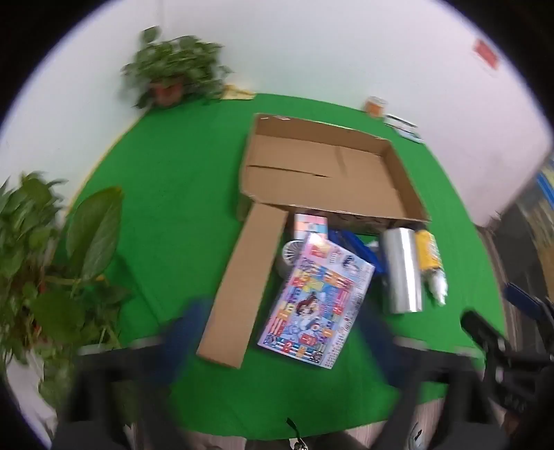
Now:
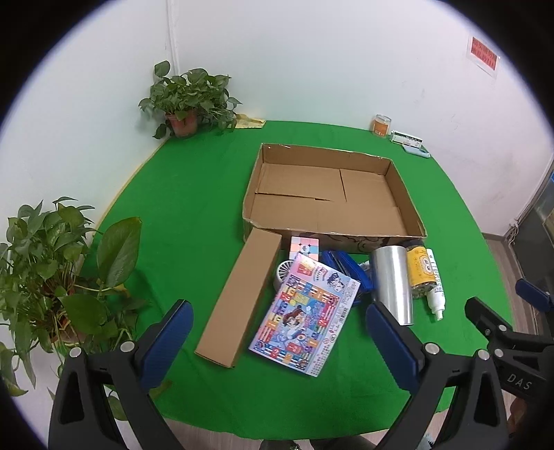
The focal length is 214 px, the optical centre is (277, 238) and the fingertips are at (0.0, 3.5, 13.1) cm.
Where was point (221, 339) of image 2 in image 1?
[228, 336]
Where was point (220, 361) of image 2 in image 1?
[227, 361]
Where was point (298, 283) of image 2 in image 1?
[312, 266]
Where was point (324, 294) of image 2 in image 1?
[339, 278]
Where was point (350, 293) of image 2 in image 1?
[365, 277]
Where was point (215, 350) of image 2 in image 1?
[221, 350]
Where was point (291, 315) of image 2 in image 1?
[304, 303]
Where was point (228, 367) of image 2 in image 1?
[237, 367]
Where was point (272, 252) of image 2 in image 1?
[277, 230]
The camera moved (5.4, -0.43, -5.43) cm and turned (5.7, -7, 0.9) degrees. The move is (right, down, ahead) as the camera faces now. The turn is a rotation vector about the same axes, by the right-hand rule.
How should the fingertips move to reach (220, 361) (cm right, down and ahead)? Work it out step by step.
Same point in image 1: (227, 361)
Lens distortion: too large to triangulate
Estimated depth: about 27.5 cm
Right of the camera: about -8.7 cm
Down from the camera: about 18.5 cm
From the fingertips = (right, down, depth) - fingertips = (-8.7, 18.5, 27.5) - (0.0, 3.5, 13.1) = (-8.7, 15.0, 14.4) cm
Is that point where the fingertips would close? no
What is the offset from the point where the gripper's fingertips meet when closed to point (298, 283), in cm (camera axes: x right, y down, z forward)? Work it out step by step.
Same point in image 1: (312, 266)
Lens distortion: small
Corrected for the turn = (312, 266) rotated by (-5.7, 7, -0.9) degrees = (341, 288)
Shift in x = 341 - 298 = 43 px
Pixels from centre = 341 - 277 = 64 px
Depth = (focal length * move right - pixels from centre * move ahead) / shift = (214 * 5.4 - 64 * (-5.43)) / 43 = (1155.6 - (-347.52)) / 43 = 1503.12 / 43 = 35.0 cm
Right of the camera = (x - centre x) * depth / focal length = (298 - 277) * 35.0 / 214 = 3.4 cm
Down from the camera = (y - centre y) * depth / focal length = (283 - 238) * 35.0 / 214 = 7.4 cm
From the fingertips = (right, down, depth) - fingertips = (3.4, 7.4, 35.0) - (0.0, 3.5, 13.1) = (3.4, 3.9, 21.9) cm
Is that point where the fingertips would close? no
